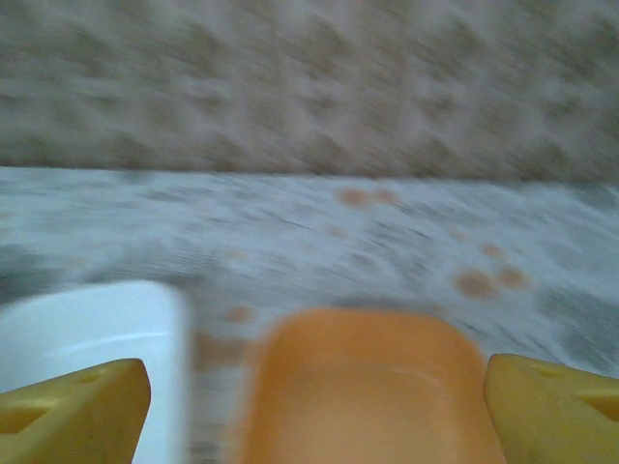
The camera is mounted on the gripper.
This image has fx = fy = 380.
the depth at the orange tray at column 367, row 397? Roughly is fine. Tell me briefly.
Roughly 0.30 meters.
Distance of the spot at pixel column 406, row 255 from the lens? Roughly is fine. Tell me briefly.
Roughly 0.41 meters from the viewpoint.
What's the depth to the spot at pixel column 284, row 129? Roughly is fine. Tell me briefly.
0.49 meters.
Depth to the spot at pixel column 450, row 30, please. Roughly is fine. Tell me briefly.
0.39 meters.
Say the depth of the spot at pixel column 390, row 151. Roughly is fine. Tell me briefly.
It's roughly 0.50 meters from the lens.
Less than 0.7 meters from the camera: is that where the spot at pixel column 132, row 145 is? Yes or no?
Yes
